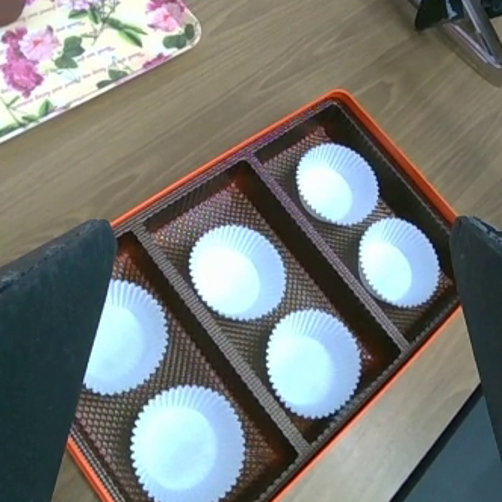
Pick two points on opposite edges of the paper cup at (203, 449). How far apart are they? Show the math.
True span ≈ 6.9 cm
Endpoints: (132, 449), (244, 449)
Apparent span = 244 − 132 = 112 px
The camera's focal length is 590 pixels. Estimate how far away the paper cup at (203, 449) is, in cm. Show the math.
Distance = focal length × true span / apparent span = 590 × 6.9 / 112 = 36.3 cm
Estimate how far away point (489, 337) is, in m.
0.124
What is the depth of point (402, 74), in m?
0.611
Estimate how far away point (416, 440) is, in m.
0.439
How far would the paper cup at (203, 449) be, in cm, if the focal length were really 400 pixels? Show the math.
Distance = focal length × true span / apparent span = 400 × 6.9 / 112 = 24.6 cm
